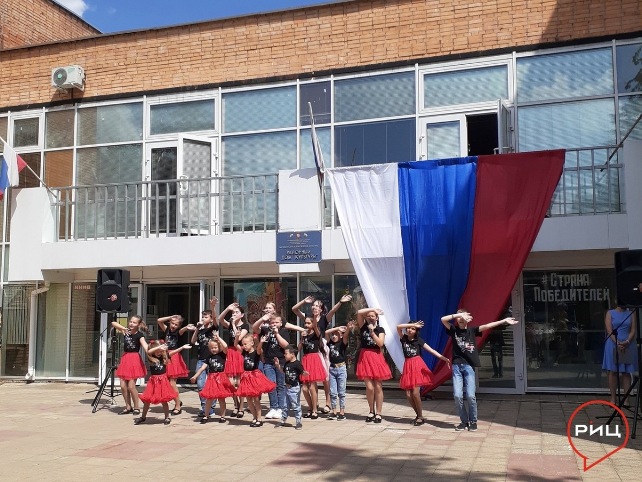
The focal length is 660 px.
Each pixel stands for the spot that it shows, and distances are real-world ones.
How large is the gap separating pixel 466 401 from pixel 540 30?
7475 millimetres

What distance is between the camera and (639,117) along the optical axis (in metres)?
10.6

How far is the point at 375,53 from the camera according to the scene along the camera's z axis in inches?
525

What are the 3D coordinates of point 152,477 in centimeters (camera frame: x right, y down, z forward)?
(-163, 229, 634)

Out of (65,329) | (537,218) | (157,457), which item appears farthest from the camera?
(65,329)

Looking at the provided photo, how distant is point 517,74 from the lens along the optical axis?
12.5 metres

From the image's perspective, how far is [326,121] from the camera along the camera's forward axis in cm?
1350

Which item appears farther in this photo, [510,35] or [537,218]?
[510,35]

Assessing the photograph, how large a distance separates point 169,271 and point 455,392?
7318 millimetres

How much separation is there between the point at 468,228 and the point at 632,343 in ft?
9.61

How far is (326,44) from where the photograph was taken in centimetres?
1362

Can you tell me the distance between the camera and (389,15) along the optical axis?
43.5 ft

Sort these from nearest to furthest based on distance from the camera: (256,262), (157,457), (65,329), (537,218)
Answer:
(157,457), (537,218), (256,262), (65,329)

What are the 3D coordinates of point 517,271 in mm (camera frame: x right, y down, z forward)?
(3073, 481, 10266)

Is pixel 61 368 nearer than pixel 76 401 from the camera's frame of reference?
No

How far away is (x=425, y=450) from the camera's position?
7391mm

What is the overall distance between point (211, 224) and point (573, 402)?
736cm

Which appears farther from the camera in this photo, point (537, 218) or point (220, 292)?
point (220, 292)

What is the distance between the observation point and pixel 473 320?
1032cm

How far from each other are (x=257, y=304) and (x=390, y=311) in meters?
3.58

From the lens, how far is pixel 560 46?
40.3ft

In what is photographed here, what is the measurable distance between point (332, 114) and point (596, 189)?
5.27 m

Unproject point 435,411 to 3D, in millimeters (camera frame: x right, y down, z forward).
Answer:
(1755, 2619, 10094)
